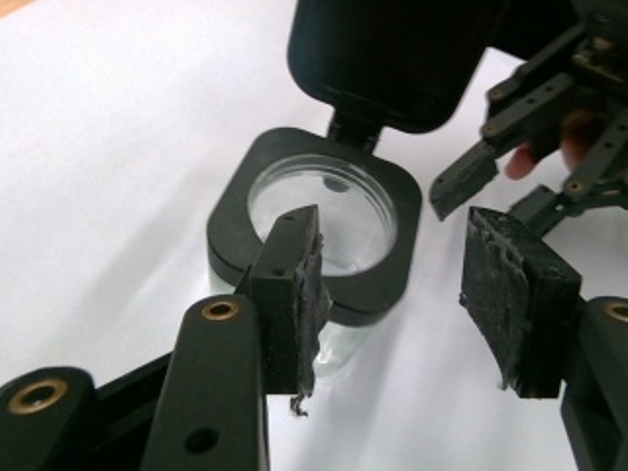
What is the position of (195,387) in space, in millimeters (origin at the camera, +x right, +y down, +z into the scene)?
(-16, 20, 58)

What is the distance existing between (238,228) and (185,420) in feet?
0.33

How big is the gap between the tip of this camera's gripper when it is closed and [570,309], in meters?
0.05

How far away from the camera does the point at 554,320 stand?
0.07 metres

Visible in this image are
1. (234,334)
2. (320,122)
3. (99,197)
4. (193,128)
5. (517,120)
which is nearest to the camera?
(234,334)

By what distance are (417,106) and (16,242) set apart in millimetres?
202

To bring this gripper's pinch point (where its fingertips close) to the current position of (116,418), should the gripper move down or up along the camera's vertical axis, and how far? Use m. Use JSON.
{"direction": "down", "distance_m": 0.026}

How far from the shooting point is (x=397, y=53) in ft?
0.53

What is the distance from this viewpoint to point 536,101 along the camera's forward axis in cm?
19.5

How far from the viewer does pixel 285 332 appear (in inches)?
3.06

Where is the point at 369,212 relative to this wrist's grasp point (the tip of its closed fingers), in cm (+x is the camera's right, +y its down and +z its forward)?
(0.4, -1.1, 6.5)

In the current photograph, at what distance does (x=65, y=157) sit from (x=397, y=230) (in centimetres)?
20.1

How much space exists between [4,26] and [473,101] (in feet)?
1.16

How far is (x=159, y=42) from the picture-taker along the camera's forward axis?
32.8 centimetres

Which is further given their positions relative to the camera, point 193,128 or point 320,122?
point 320,122

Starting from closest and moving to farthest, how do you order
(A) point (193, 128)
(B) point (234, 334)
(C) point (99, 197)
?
1. (B) point (234, 334)
2. (C) point (99, 197)
3. (A) point (193, 128)

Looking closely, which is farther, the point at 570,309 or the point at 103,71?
the point at 103,71

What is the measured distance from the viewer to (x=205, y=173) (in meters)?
0.27

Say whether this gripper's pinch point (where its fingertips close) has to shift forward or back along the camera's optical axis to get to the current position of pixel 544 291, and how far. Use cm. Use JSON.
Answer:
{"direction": "back", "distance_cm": 4.0}

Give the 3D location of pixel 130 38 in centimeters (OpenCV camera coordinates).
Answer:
(-13.4, -14.5, 32.5)

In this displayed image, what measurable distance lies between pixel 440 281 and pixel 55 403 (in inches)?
8.73

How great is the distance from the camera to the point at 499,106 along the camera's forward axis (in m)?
0.21

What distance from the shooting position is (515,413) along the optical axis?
0.21 metres

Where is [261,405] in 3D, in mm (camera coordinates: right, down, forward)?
(-7, 22, 57)

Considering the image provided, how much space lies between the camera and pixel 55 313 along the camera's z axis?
20.5 cm

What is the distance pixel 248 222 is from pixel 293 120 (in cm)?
17.4

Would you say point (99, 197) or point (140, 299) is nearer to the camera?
point (140, 299)
